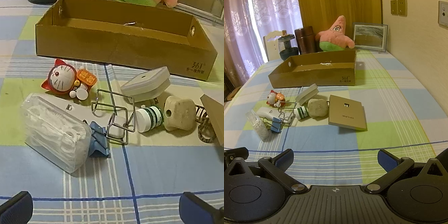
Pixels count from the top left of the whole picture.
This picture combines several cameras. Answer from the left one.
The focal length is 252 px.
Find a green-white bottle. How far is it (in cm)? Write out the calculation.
Position in the image: (149, 119)
Edge pixels: (147, 107), (150, 130)
Apparent size = sqrt((150 - 147)**2 + (130 - 107)**2) = 23 px
True size ~ 3.1 cm
Depth = focal length * true size / apparent size = 252 * 3.1 / 23 = 34.0 cm
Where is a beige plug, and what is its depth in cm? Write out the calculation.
Position in the image: (177, 118)
Edge pixels: (179, 130), (180, 97)
Apparent size = sqrt((180 - 179)**2 + (130 - 97)**2) = 33 px
True size ~ 4.4 cm
Depth = focal length * true size / apparent size = 252 * 4.4 / 33 = 33.6 cm
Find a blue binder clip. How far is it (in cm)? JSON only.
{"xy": [99, 143], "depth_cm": 29.6}
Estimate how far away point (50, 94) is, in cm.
37.2
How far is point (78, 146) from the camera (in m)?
0.254
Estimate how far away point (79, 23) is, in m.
0.568
